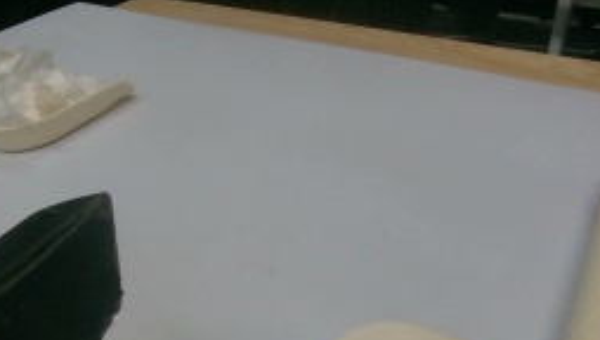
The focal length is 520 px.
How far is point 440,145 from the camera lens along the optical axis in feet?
1.03

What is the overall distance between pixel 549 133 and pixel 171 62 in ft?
1.02

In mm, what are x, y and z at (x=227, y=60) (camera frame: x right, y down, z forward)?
(-62, -95, 450)

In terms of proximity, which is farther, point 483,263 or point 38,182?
point 38,182

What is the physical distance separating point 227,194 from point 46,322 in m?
0.23

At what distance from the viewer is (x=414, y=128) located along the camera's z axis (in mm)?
331

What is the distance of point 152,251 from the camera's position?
0.846 ft

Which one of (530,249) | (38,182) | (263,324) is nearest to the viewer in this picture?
(263,324)

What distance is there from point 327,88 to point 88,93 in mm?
175

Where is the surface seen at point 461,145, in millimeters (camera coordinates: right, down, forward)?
(99, -15, 311)

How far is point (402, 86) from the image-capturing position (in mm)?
381

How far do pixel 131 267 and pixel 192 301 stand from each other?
42mm

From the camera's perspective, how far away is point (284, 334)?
209 millimetres

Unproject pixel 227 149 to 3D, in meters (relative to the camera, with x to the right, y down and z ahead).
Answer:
(-0.046, -0.013, 0.331)

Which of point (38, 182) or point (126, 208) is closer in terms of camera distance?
point (126, 208)

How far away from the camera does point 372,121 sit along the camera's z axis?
34.3cm

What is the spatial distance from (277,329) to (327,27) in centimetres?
40.5

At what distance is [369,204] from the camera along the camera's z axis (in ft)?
0.90

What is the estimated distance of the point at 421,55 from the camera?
470 millimetres

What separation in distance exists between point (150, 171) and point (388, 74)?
0.20 m

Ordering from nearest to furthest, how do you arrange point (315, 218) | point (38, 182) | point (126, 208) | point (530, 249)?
point (530, 249), point (315, 218), point (126, 208), point (38, 182)

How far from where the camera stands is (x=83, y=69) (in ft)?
1.52

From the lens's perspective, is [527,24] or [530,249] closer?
[530,249]
